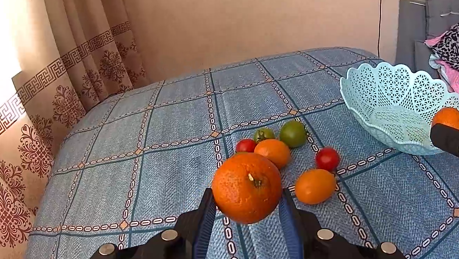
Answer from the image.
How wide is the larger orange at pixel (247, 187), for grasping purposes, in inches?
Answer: The larger orange at pixel (247, 187): about 1.4 in.
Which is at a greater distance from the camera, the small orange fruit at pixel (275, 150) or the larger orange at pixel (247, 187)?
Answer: The small orange fruit is the farther one.
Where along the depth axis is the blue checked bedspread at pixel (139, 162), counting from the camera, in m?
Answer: 0.293 m from the camera.
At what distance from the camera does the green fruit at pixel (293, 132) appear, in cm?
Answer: I'd say 26.5 cm.
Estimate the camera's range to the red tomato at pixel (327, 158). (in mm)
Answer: Its depth is about 230 mm.
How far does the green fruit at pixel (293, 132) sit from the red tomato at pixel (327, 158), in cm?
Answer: Close to 5.8 cm.
